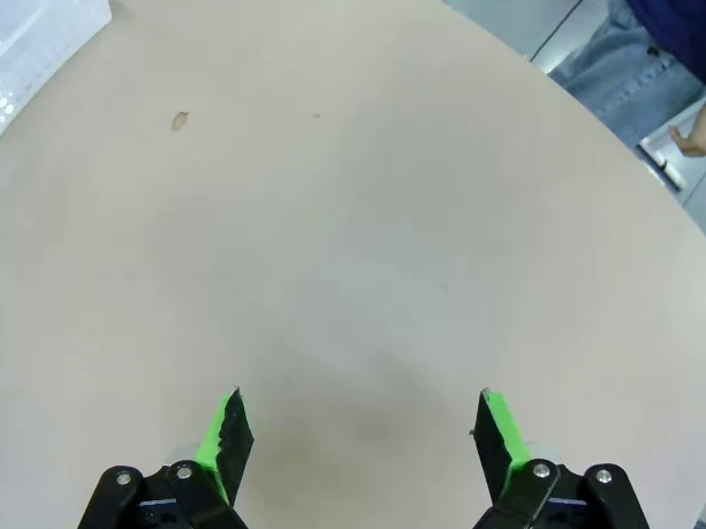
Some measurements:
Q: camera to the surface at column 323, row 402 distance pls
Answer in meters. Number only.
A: 0.241
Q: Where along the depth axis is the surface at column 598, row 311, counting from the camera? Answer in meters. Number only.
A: 0.279
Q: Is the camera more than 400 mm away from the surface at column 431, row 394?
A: no
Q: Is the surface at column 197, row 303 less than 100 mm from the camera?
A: no
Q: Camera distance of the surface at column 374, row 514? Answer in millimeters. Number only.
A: 230
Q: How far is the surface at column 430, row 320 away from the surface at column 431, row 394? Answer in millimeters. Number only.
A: 47
